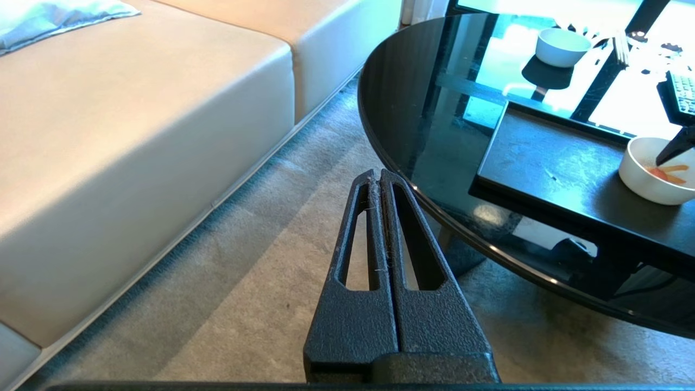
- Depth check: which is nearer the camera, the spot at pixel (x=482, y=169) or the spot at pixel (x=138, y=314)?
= spot at pixel (x=482, y=169)
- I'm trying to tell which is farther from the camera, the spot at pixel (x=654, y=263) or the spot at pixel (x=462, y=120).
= spot at pixel (x=462, y=120)
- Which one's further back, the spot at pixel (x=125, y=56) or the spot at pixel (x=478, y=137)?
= spot at pixel (x=125, y=56)
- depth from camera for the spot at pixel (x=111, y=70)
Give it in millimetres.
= 727
